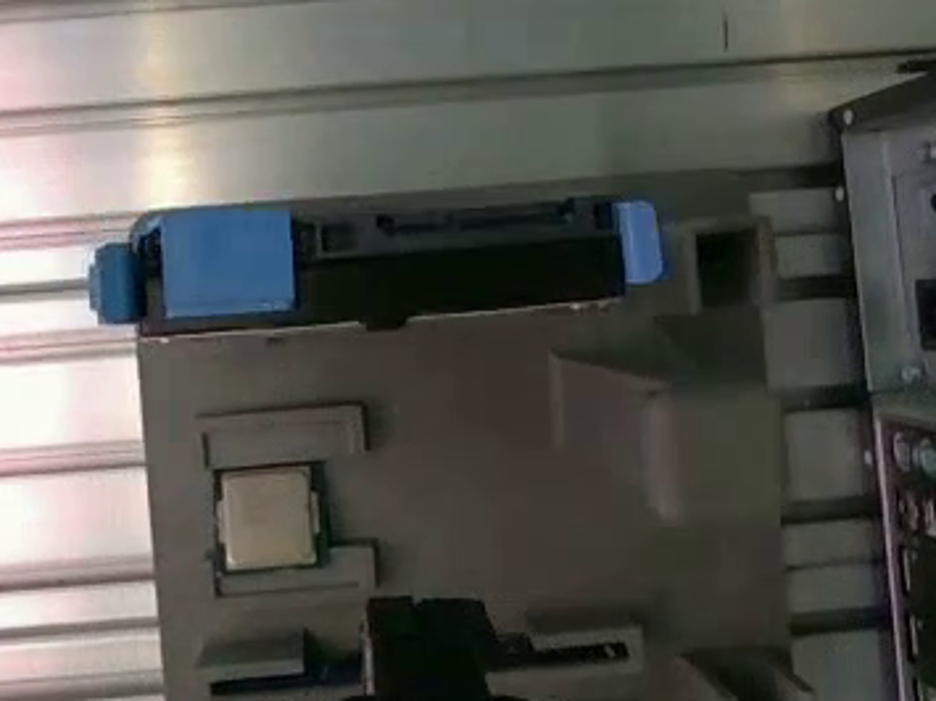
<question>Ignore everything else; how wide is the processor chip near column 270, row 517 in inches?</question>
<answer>1.3</answer>
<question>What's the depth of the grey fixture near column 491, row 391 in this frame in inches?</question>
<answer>14.3</answer>
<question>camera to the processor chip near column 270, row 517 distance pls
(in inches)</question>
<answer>13.8</answer>
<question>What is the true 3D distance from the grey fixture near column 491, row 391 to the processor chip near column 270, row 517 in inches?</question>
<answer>3.4</answer>
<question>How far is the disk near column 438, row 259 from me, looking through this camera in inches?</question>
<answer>8.5</answer>
